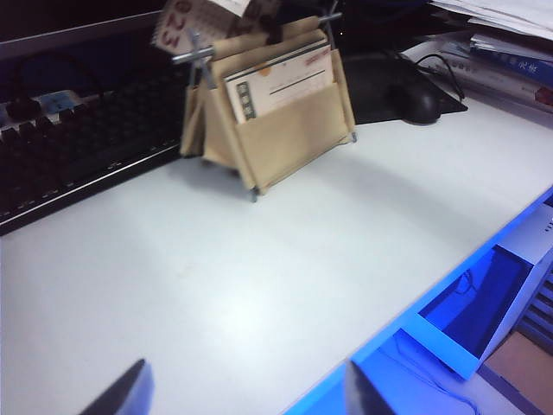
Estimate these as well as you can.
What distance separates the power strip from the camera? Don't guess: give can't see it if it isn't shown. can't see it
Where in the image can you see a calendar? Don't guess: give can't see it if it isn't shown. x=273, y=95
